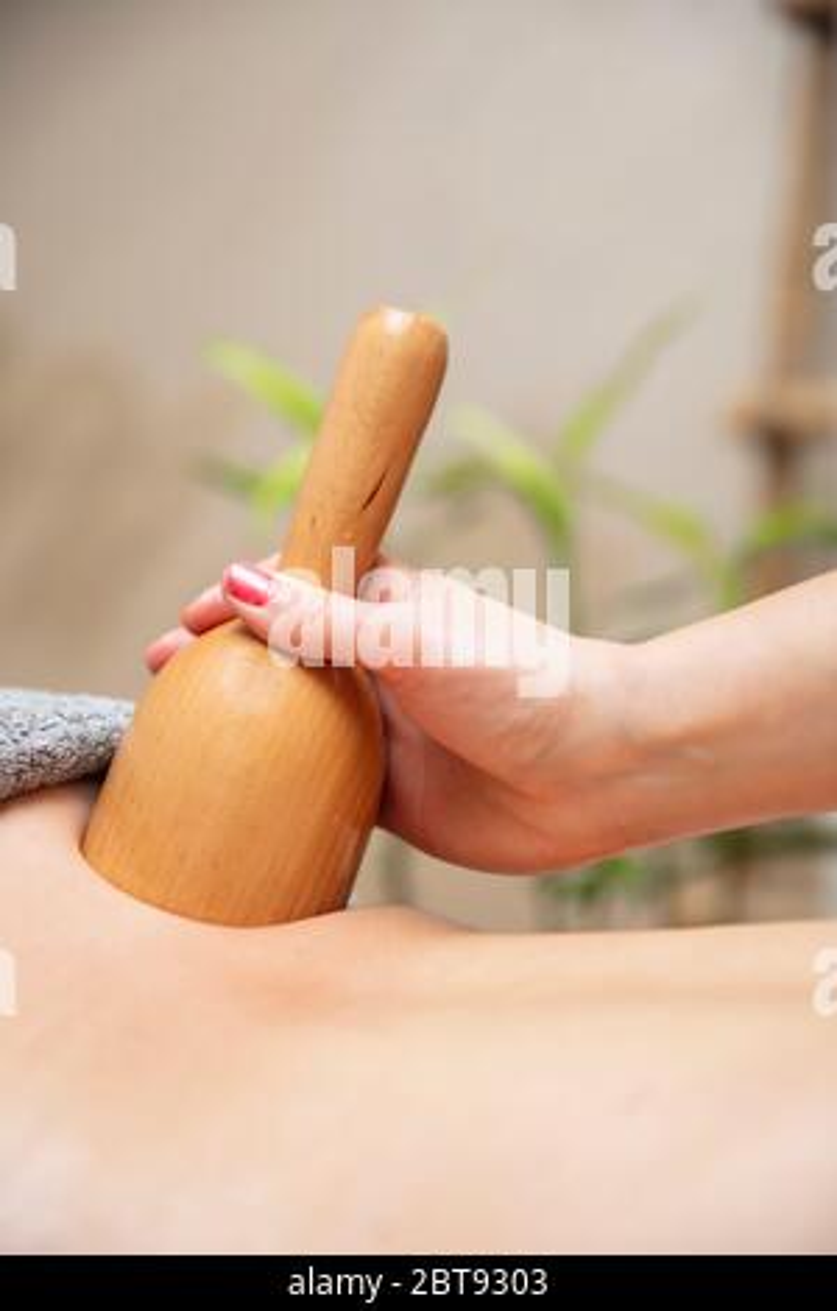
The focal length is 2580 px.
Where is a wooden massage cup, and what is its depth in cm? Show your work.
Pixel: (258, 723)
Endpoints: (196, 919), (419, 316)
Span in the image = sqrt((419 - 196)^2 + (919 - 316)^2) = 643 px
Physical span: about 18.0 cm
Depth = focal length * physical span / span in the image = 2580 * 18.0 / 643 = 72.2 cm
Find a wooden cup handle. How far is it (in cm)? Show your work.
Pixel: (366, 442)
Endpoints: (316, 576), (411, 313)
Span in the image = sqrt((411 - 316)^2 + (576 - 313)^2) = 280 px
Physical span: about 8.1 cm
Depth = focal length * physical span / span in the image = 2580 * 8.1 / 280 = 74.6 cm
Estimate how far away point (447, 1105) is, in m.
0.61
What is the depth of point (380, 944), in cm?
70.5
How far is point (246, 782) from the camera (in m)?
0.71
